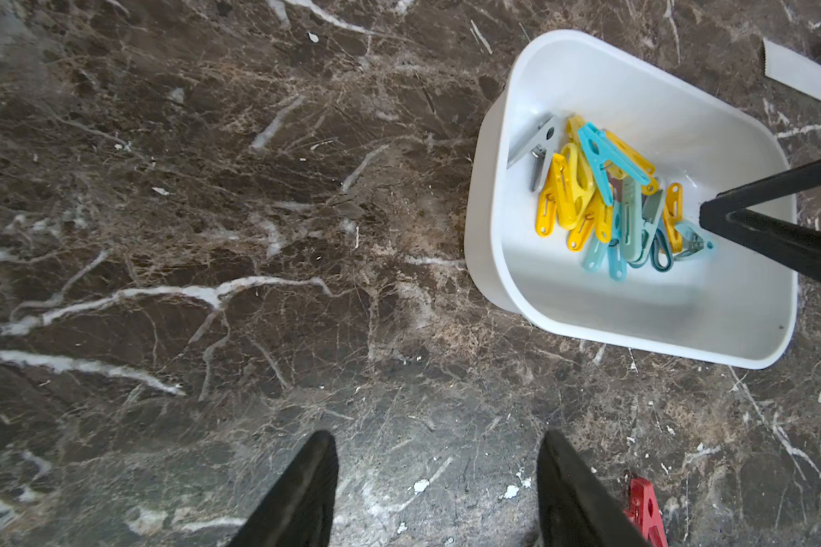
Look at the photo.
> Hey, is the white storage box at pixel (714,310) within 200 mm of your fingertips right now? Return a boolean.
False
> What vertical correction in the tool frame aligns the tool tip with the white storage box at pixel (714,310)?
Down: 89 mm
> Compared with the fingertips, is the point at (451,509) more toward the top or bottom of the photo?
Bottom
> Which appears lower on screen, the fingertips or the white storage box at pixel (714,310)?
The fingertips
